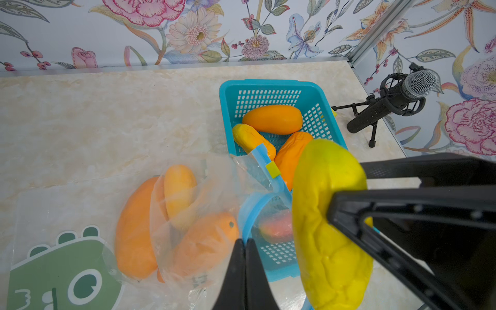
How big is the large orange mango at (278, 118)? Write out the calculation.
True size ≈ 14.4 cm
Endpoints: (243, 116), (302, 121)
Apparent size = √((302 - 243)² + (121 - 116)²) = 59 px
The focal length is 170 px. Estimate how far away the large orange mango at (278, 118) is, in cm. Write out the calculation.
Depth = focal length · true size / apparent size = 170 · 14.4 / 59 = 41.5 cm
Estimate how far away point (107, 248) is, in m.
0.300
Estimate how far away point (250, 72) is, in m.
0.537
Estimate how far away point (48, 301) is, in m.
0.260
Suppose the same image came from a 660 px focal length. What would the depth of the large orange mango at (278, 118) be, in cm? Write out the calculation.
Depth = focal length · true size / apparent size = 660 · 14.4 / 59 = 161.1 cm
